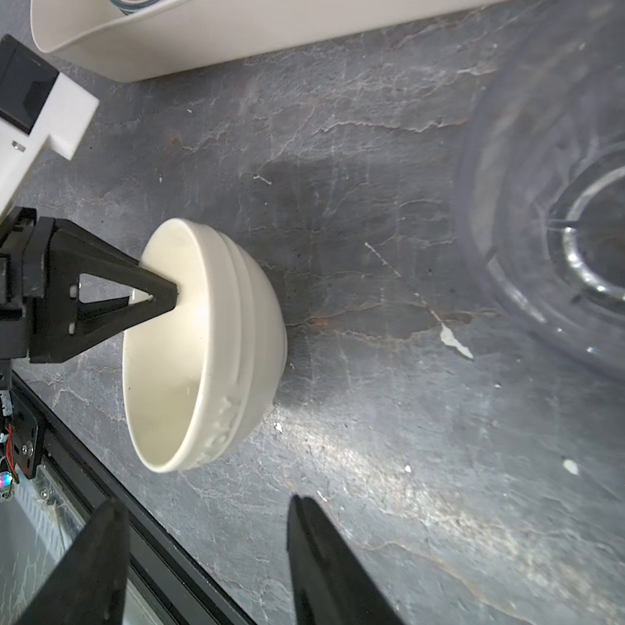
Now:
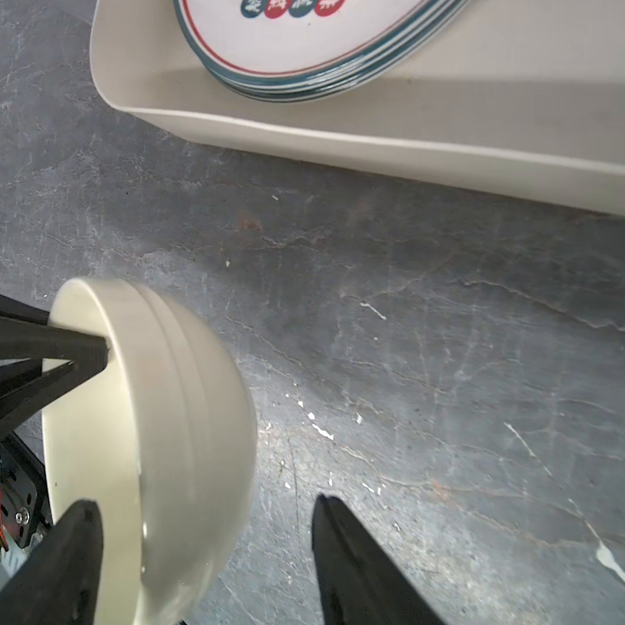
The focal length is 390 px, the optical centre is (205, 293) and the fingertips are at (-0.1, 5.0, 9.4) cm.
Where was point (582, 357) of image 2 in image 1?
[414, 161]
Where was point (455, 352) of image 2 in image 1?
[322, 193]
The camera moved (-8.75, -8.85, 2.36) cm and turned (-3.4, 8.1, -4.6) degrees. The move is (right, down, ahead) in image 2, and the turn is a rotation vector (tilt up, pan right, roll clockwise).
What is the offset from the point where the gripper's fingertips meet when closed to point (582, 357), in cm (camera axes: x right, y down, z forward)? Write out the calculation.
Match in image 1: (414, 161)
Lens distortion: small
With the camera's turn undone = (414, 161) rotated by (3.4, -8.1, 4.6) degrees = (361, 159)
Parallax in x = 361 - 582 = -221 px
Pixels from centre = 361 - 205 = 156 px
Depth = (focal length · move right - pixels from centre · move ahead) / parallax = (390 · (-8.75) - 156 · 2.36) / (-221) = (-3412.5 - 368.16) / (-221) = -3780.66 / (-221) = 17.1 cm
Right of the camera ≈ 16.7 cm
Down from the camera ≈ 2.6 cm
From the fingertips = (right, down, depth) - fingertips = (16.7, 2.6, 17.1) - (-0.1, 5.0, 9.4) = (16.8, -2.4, 7.7) cm
Would the fingertips close on that exact spot? no
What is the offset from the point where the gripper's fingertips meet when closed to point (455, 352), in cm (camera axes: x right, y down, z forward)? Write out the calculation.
Match in image 1: (322, 193)
Lens distortion: small
With the camera's turn undone = (322, 193) rotated by (3.4, -8.1, 4.6) degrees = (274, 179)
Parallax in x = 274 - 455 = -181 px
Pixels from centre = 274 - 205 = 69 px
Depth = (focal length · move right - pixels from centre · move ahead) / parallax = (390 · (-8.75) - 69 · 2.36) / (-181) = (-3412.5 - 162.84) / (-181) = -3575.34 / (-181) = 19.8 cm
Right of the camera ≈ 12.8 cm
Down from the camera ≈ 2.8 cm
From the fingertips = (right, down, depth) - fingertips = (12.8, 2.8, 19.8) - (-0.1, 5.0, 9.4) = (12.9, -2.2, 10.4) cm
Would the fingertips close on that exact spot? no
